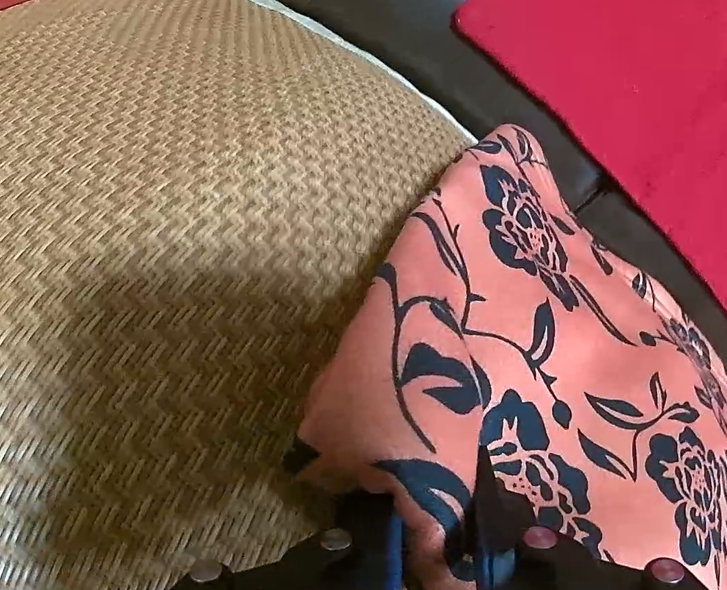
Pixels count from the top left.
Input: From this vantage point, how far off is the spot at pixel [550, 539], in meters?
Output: around 0.067 m
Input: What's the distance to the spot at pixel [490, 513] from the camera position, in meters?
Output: around 0.081 m
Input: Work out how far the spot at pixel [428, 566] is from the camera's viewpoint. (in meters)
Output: around 0.086 m
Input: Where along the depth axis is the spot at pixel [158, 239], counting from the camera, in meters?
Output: around 0.138 m
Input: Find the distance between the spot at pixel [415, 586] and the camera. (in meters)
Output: around 0.091 m
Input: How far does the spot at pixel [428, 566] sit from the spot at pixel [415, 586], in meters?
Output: around 0.012 m
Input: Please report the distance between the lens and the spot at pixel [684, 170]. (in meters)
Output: around 0.354 m
